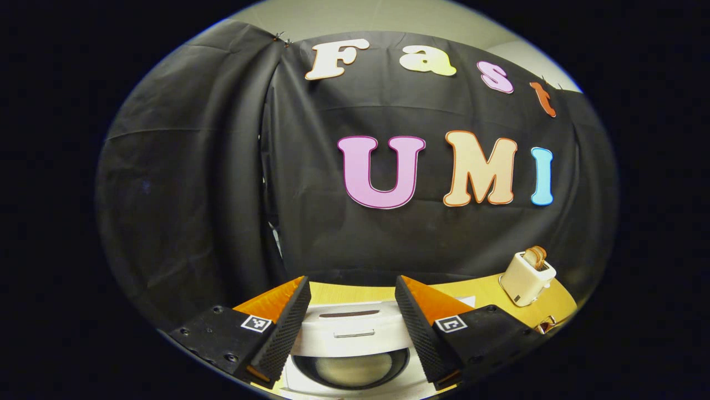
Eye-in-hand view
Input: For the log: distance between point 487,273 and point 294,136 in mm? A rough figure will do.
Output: about 1039 mm
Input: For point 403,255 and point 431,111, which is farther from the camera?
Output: point 403,255
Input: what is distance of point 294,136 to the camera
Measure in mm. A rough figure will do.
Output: about 572 mm
